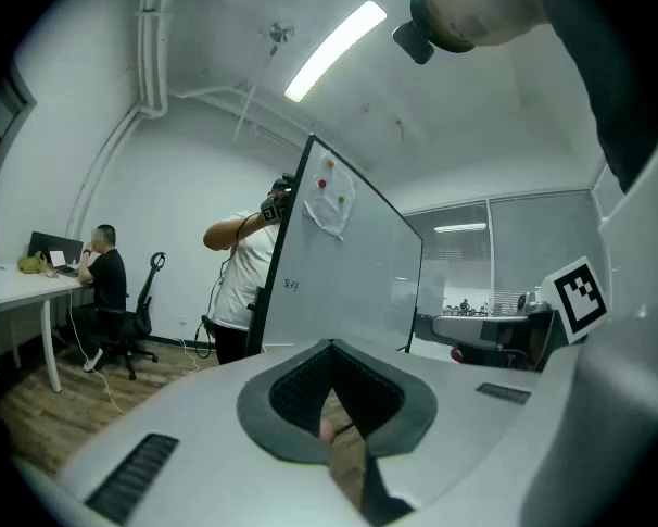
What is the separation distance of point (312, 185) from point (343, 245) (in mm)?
251

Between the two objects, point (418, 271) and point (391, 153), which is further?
point (391, 153)

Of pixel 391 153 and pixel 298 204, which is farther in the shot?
pixel 391 153

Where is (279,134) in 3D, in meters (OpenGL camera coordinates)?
(-0.808, 2.087, -2.179)

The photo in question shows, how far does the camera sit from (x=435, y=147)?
193.7cm

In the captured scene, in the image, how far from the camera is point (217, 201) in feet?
6.182

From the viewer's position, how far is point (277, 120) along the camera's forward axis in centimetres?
199.2

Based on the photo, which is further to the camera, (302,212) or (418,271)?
(418,271)

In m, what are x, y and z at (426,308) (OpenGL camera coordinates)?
(1.147, -0.533, -1.736)

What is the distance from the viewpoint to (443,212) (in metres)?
1.799

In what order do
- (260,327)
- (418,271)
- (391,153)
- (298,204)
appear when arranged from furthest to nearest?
(391,153) > (418,271) > (298,204) > (260,327)

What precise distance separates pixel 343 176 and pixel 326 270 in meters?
0.392

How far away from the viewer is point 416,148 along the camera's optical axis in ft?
7.210

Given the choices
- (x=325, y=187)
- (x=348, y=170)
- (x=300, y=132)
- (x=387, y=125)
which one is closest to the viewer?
(x=325, y=187)

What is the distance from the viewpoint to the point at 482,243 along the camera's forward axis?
1.404 m

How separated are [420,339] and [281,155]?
3399mm

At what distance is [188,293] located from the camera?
167.4 cm

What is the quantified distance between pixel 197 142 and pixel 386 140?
2.898m

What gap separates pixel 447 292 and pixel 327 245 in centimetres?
175.9

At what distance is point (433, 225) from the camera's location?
187.6 cm

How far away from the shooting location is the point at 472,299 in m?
1.396

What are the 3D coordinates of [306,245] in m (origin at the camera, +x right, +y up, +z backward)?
(-0.071, 0.059, -0.519)

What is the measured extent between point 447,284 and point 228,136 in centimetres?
357.4
